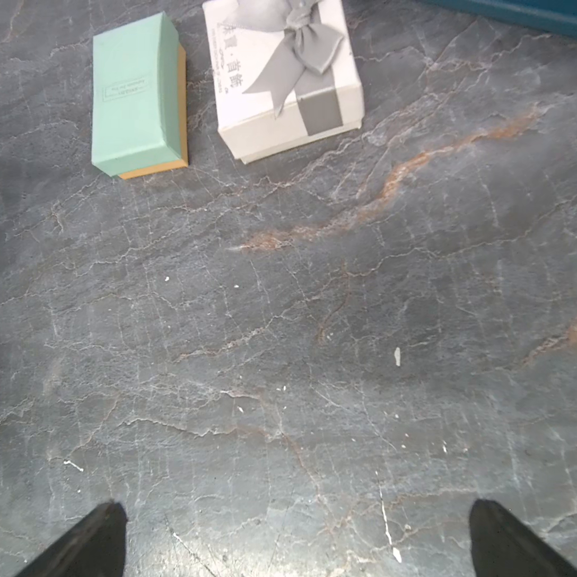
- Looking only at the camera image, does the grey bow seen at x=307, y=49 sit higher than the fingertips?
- yes
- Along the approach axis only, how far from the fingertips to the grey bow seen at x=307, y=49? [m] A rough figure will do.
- 0.14m
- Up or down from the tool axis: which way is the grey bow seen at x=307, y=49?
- up
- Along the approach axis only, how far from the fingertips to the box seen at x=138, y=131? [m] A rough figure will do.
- 0.16m
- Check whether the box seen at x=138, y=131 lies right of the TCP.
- no
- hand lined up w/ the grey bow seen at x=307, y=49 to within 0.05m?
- no
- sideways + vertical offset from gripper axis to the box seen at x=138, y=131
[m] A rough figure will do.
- left: 0.09m; up: 0.09m
